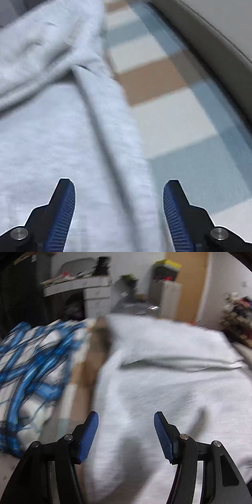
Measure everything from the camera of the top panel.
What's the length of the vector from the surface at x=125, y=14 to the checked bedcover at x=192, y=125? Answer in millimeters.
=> ~266 millimeters
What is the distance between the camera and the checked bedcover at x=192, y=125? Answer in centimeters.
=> The depth is 21.0 centimeters.
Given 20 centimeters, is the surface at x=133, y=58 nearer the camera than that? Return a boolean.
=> False
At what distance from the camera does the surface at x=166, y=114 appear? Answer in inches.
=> The camera is 8.8 inches from the surface at x=166, y=114.
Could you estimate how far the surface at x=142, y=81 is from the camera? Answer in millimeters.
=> Its depth is about 262 millimeters.
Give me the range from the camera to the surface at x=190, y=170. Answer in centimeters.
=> It's 18.3 centimeters away.
